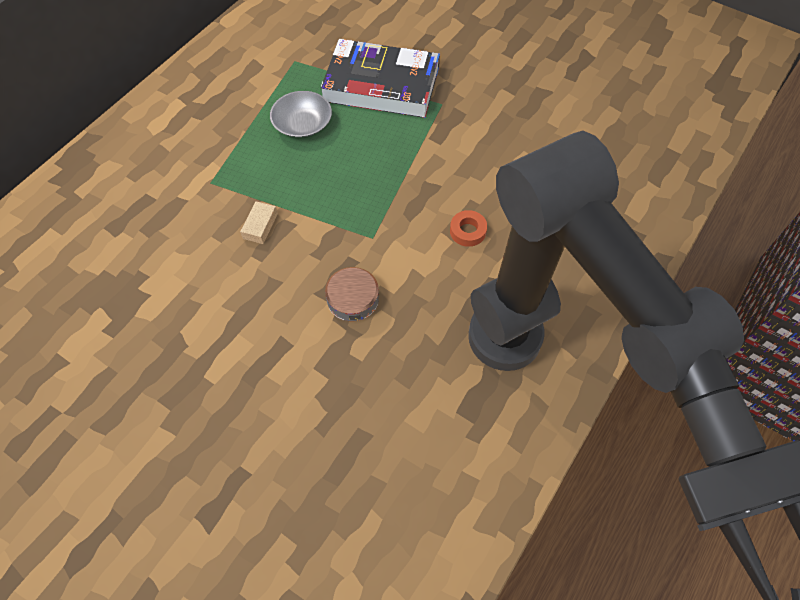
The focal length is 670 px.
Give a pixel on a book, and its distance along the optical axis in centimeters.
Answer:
(381,78), 128.4 centimeters

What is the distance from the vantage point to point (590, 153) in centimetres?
67.9

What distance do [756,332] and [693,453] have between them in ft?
1.405

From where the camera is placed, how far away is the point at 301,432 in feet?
3.228

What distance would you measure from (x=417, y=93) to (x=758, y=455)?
863mm

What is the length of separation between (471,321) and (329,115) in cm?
49.7

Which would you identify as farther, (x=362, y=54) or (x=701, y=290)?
(x=362, y=54)

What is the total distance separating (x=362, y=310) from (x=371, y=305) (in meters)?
0.017

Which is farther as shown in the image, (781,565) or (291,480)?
(781,565)

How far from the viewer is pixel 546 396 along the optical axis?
100.8 centimetres

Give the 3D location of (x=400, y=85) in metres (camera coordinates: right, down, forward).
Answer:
(0.001, -0.408, 1.275)

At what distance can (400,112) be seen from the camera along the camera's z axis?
4.216 ft

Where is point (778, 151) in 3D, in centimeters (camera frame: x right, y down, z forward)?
(135.9, -53.3, 240.7)

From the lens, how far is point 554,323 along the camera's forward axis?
106.7 centimetres

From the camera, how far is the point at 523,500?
0.934 m

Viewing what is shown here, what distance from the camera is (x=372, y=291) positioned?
1.058 metres

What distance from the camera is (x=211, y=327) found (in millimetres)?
1068

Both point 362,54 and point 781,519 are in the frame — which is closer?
point 362,54
